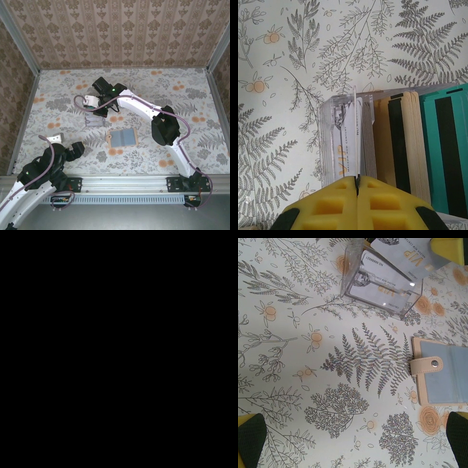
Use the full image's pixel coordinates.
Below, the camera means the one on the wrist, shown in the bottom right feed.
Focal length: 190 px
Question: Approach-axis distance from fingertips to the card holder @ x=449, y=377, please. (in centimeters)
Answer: About 17.3 centimeters, forward only.

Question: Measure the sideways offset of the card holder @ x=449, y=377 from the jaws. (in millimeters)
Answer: That's 147 millimeters right.

